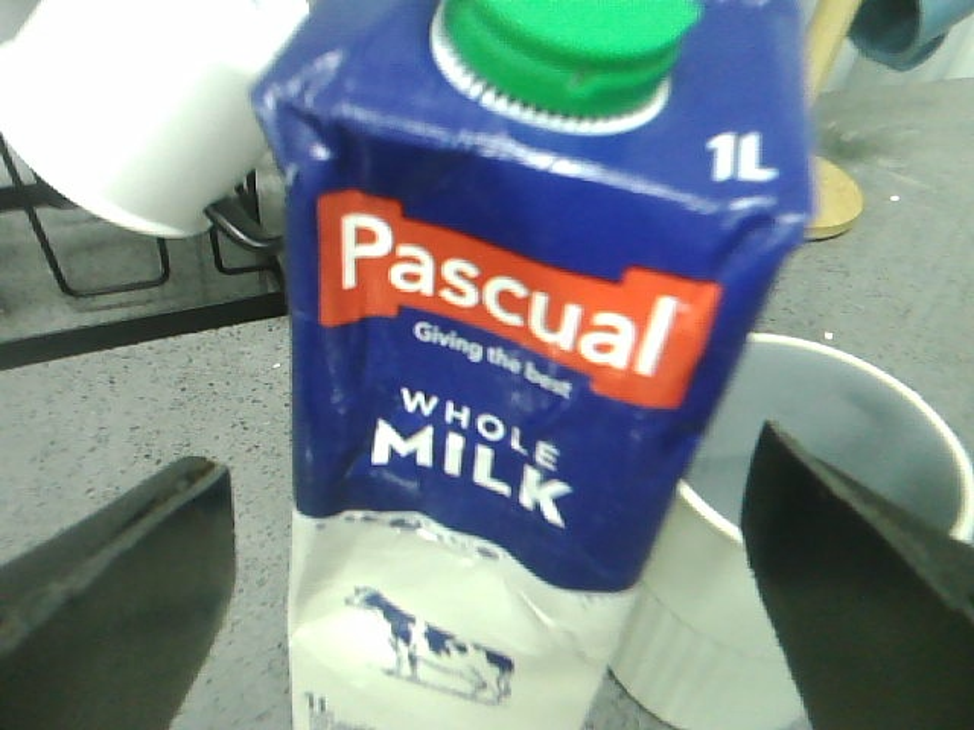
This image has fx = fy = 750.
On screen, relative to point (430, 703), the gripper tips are higher.
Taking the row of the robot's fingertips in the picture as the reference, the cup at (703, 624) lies below it.
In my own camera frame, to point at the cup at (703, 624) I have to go down.
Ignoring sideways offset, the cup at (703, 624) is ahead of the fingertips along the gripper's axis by 5.5 cm.
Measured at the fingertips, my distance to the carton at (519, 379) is 3.0 cm.
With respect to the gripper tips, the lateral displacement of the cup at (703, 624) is 5.6 cm to the right.
